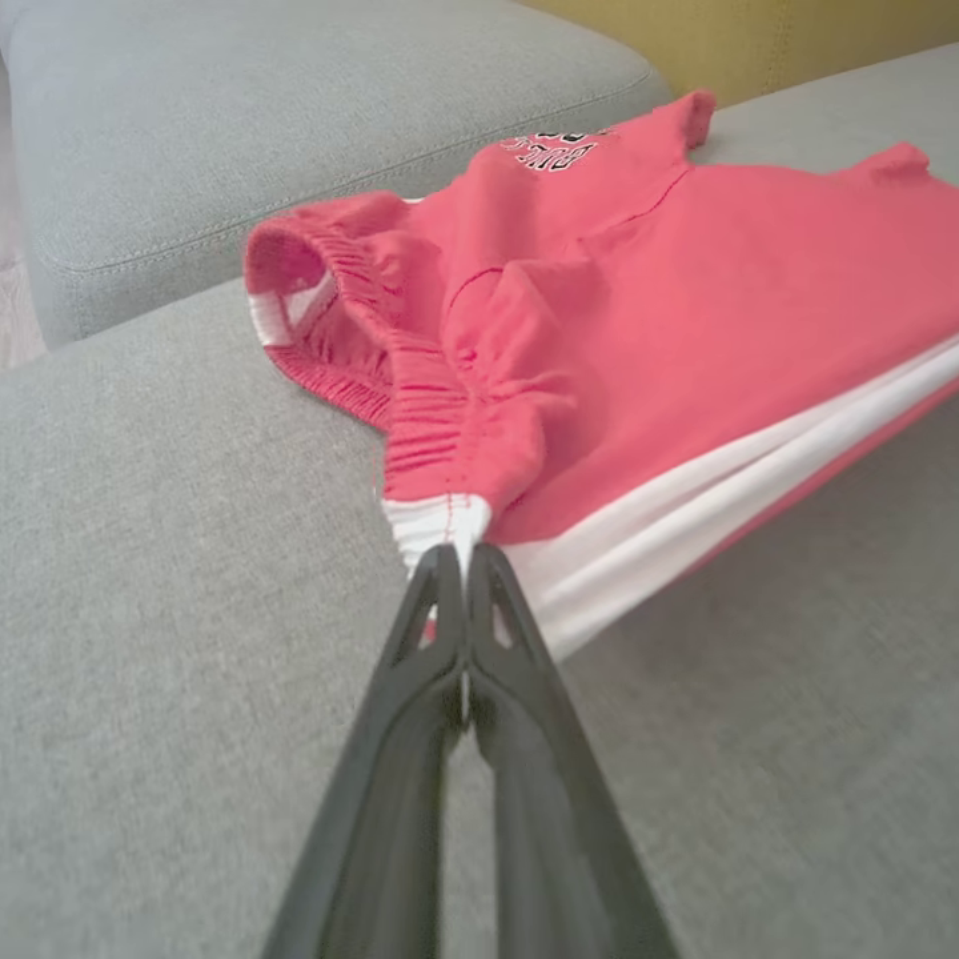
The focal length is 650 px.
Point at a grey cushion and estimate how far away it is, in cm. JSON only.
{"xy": [209, 115], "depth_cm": 51.2}
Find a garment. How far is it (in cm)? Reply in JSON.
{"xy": [629, 330], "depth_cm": 20.5}
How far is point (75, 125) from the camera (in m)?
0.563
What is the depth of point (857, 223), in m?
0.229
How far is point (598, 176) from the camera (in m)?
0.299
